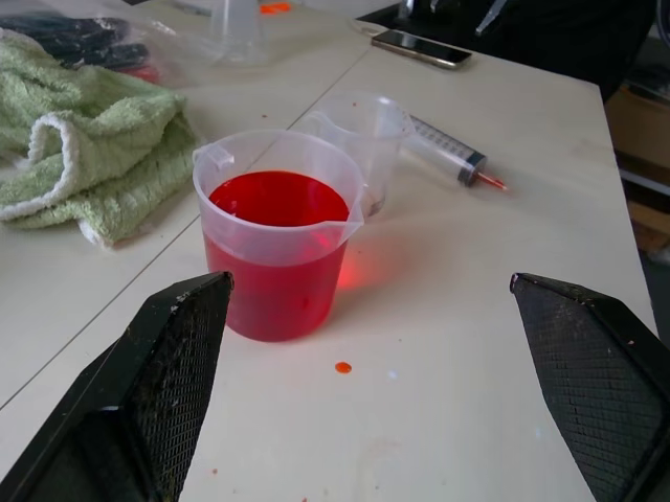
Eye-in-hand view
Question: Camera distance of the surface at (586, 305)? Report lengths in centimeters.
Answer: 7.5 centimeters

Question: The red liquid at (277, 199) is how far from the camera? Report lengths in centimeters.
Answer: 27.9 centimeters

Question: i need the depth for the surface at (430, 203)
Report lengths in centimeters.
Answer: 40.6 centimeters

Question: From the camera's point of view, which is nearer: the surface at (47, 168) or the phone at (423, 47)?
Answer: The surface at (47, 168)

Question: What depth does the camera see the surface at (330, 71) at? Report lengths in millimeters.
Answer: 602 millimeters

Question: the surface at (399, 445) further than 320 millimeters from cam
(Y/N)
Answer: N

